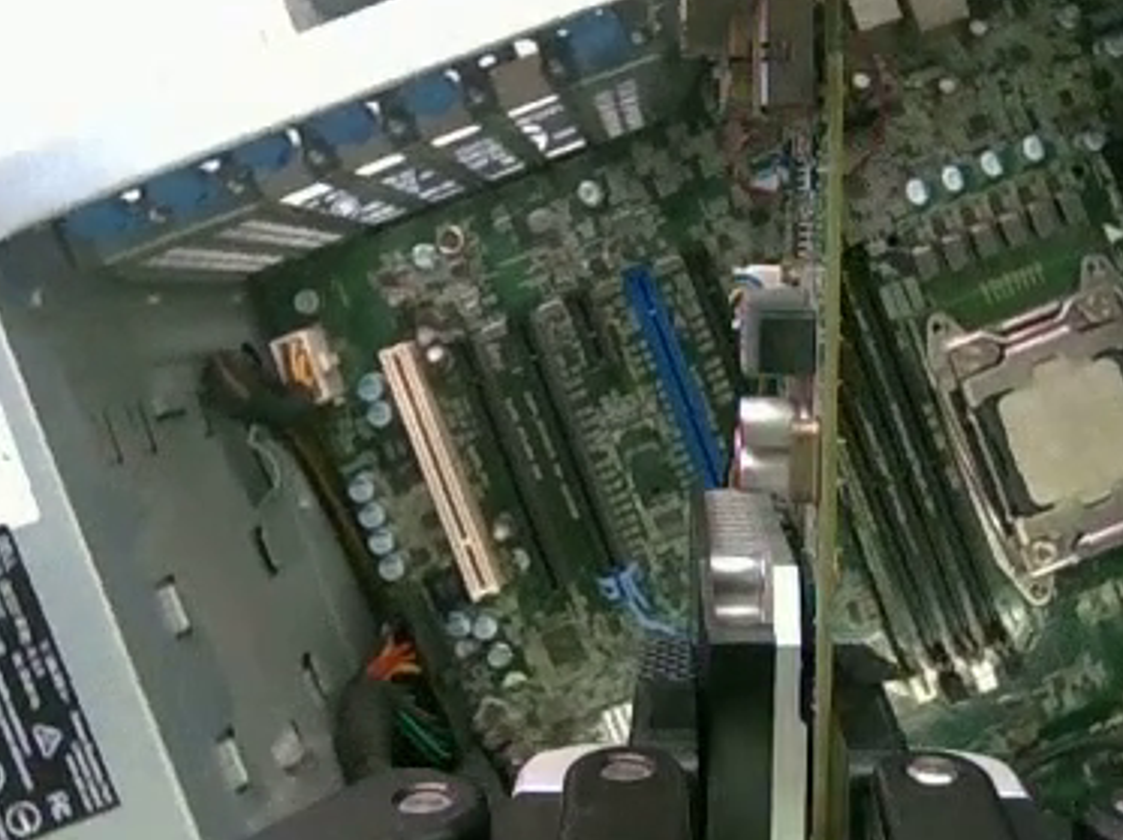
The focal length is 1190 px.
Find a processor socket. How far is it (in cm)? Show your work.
Location: (1076, 438)
Endpoints: (1017, 316), (1120, 544)
Span in pixels = √((1120 - 1017)² + (544 - 316)²) = 250 px
Real span ≈ 8.3 cm
Distance = focal length × real span / span in pixels = 1190 × 8.3 / 250 = 39.5 cm
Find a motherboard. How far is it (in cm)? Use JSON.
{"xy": [1109, 513], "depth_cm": 39.0}
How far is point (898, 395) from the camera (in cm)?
39.1
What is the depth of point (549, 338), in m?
0.39
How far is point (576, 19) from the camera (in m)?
0.25
